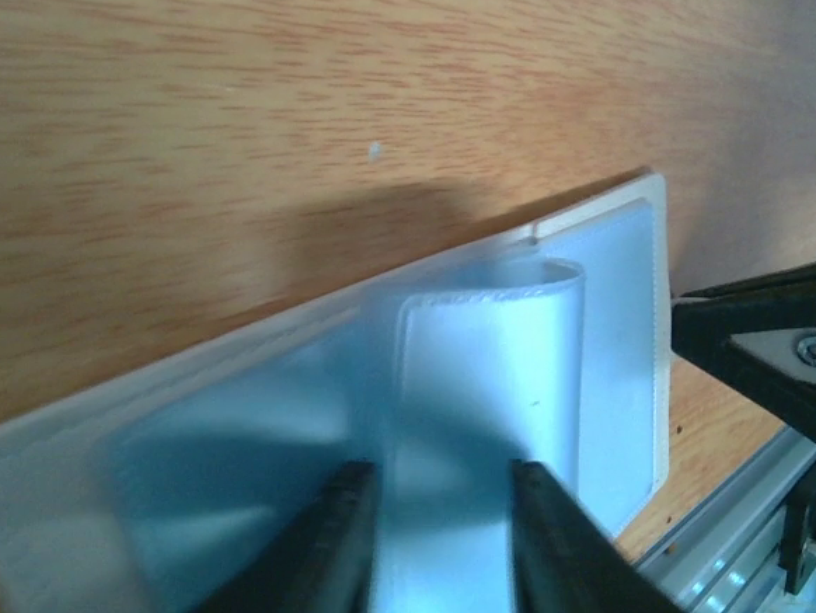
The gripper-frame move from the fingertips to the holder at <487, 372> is 0.8 centimetres to the right, 1.5 centimetres up and 1.6 centimetres forward.
